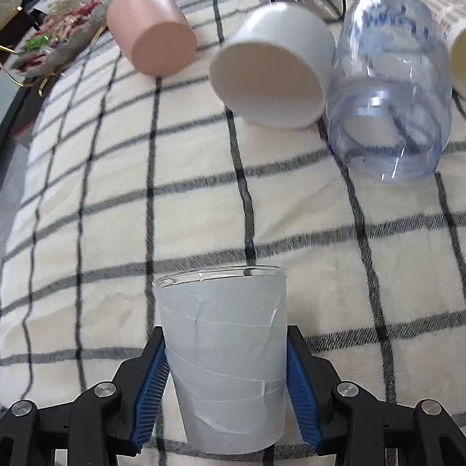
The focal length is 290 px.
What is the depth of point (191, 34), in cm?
18.4
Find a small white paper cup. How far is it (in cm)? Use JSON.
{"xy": [222, 318], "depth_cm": 9.1}
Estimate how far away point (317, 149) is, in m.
0.15
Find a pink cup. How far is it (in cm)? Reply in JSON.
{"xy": [148, 26], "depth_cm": 16.5}
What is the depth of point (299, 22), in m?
0.12
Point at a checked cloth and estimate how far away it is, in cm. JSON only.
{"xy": [454, 288], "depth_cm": 11.2}
